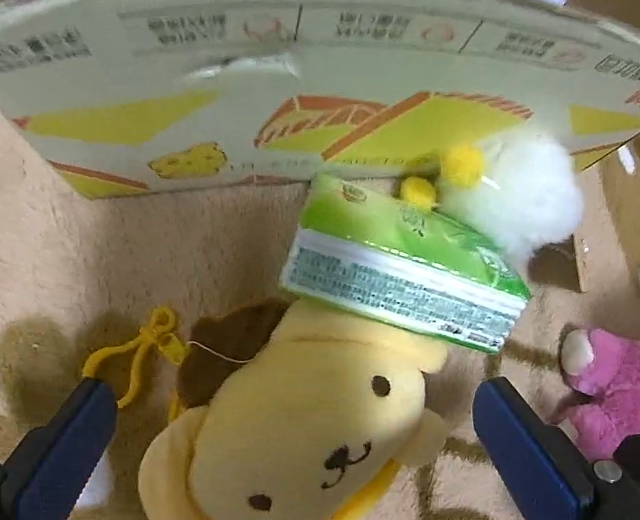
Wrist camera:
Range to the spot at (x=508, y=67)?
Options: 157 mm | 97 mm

97 mm

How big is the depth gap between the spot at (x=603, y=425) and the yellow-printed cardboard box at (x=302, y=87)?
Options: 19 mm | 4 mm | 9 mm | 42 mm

42 mm

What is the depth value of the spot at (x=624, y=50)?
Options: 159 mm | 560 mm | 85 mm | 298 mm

85 mm

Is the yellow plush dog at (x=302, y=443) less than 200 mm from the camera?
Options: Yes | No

Yes

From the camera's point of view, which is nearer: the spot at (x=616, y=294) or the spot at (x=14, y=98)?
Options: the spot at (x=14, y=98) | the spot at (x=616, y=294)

the spot at (x=14, y=98)

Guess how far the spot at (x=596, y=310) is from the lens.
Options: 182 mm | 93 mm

182 mm

